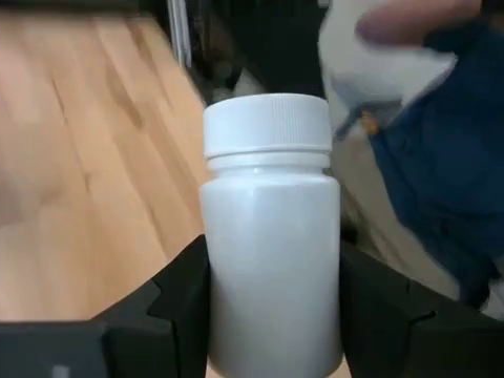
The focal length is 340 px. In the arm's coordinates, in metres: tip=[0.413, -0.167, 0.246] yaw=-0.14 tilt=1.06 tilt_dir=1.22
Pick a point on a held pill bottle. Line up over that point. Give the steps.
Held pill bottle: at (270, 242)
Spot straight below the gripper: (270, 251)
Error right in the picture ≈ -0.012 m
Error up in the picture ≈ -0.014 m, after correcting for the viewing angle (in raw pixels, the point is above the landing spot)
Picture right, in the arm's axes = (cos(yaw), sin(yaw)) = (cos(-0.14), sin(-0.14)) = (0.990, -0.140)
Picture up, in the arm's axes = (-sin(yaw), cos(yaw)) = (0.140, 0.990)
Move = error right × picture right + error up × picture up = -0.012 × (0.990, -0.140) + (-0.014) × (0.140, 0.990) = (-0.014, -0.012) m
New position = tip + move = (0.413, -0.167) + (-0.014, -0.012) = (0.399, -0.179) m
Length of the move = √((-0.014)² + (-0.012)²) = 0.018 m
Already lined up (within 0.02 m)? 0.018 < 0.02, so yes
